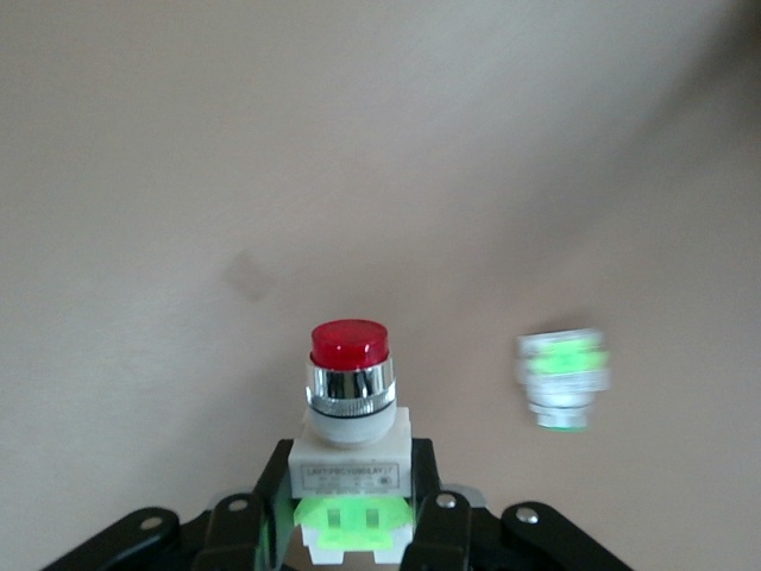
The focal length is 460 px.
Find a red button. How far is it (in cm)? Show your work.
Pixel: (345, 344)
Edge pixels: (313, 345), (388, 345)
Span in pixels = 388 - 313 = 75 px
Physical span ≈ 2.3 cm
Distance = focal length · physical span / span in pixels = 460 · 2.3 / 75 = 14.1 cm
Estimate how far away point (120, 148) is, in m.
0.267
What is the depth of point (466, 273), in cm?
28.9
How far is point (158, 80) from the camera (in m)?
0.258
